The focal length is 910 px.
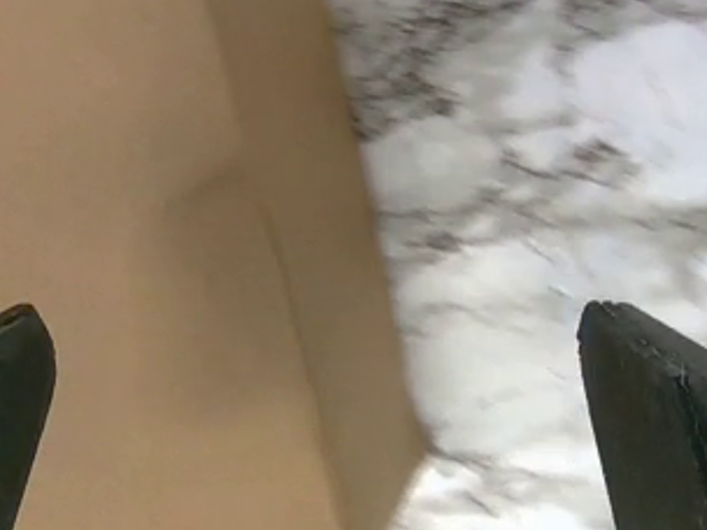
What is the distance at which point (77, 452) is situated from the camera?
20.4 centimetres

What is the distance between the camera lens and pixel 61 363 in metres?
0.194

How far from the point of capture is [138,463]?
201mm

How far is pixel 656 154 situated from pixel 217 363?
0.339 ft

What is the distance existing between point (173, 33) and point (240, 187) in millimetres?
30

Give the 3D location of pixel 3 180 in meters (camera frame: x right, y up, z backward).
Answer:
(-0.068, 0.017, -0.177)

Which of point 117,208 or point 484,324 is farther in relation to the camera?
point 484,324

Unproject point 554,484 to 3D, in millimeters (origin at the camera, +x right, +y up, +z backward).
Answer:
(52, -57, -240)

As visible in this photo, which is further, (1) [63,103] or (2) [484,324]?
(2) [484,324]

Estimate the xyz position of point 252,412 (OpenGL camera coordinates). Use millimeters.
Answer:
(-21, -30, -188)

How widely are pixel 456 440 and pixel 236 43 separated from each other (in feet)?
0.415

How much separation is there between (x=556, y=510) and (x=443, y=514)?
31 millimetres

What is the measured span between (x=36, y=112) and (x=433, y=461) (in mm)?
138

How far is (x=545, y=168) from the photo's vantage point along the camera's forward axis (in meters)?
0.203

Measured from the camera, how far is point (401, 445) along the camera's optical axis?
9.02 inches

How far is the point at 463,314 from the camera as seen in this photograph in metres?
0.224

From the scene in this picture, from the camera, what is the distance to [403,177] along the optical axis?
21.3cm

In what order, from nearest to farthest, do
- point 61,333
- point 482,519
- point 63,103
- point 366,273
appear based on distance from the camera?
point 63,103, point 61,333, point 366,273, point 482,519

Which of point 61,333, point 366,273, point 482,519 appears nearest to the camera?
point 61,333

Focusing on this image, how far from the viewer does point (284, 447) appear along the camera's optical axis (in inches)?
7.47

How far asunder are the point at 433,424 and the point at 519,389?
25 mm

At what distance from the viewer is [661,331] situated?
12.8 centimetres

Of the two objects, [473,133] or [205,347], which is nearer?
[205,347]
